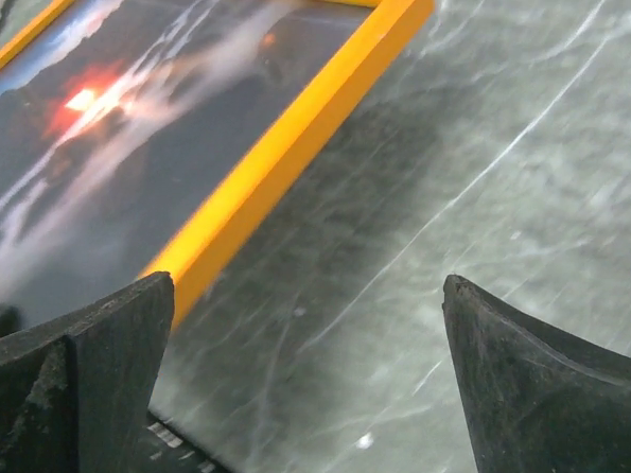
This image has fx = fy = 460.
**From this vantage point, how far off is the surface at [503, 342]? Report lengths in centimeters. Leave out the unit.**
10

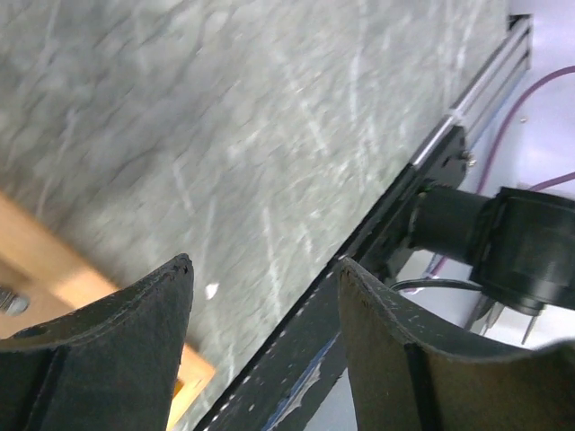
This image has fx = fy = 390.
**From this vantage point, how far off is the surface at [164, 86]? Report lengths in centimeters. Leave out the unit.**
17

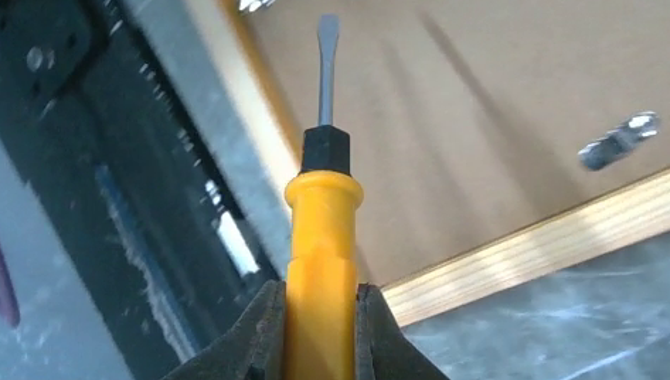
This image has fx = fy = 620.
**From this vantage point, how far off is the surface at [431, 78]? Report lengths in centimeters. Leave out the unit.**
21

